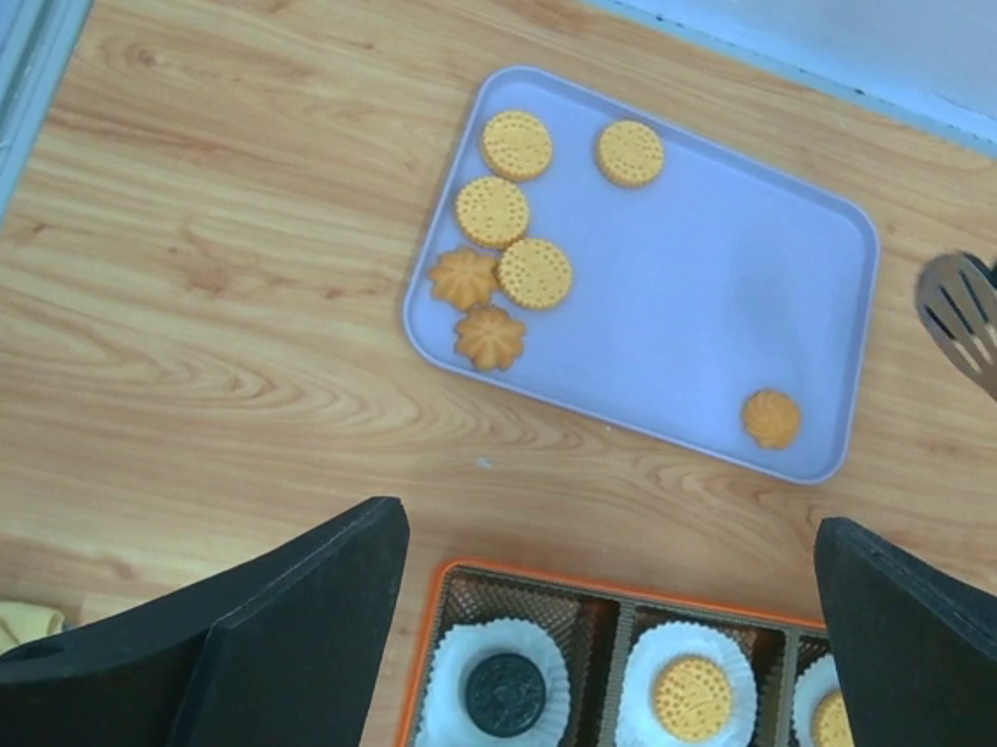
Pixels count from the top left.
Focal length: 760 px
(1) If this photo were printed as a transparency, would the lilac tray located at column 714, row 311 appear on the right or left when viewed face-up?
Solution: right
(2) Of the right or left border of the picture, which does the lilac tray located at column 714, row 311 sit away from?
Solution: left
